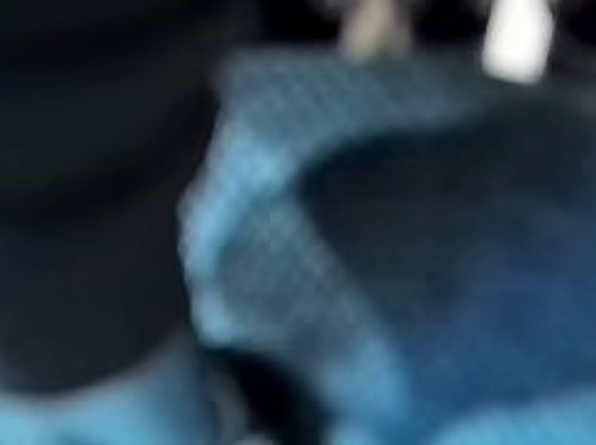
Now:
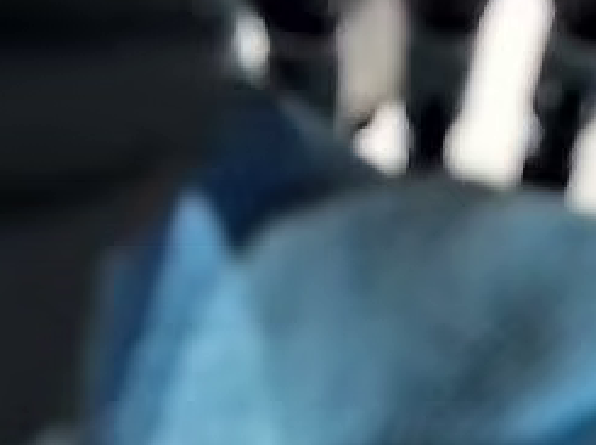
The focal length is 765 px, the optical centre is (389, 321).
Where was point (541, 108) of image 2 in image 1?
on the gripper
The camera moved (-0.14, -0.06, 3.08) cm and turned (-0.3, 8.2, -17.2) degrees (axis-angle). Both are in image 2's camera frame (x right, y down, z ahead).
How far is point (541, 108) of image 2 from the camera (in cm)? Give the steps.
Match in image 1: it moves with the camera, so can't triangulate
Depth by eye ≈ 11.2 cm
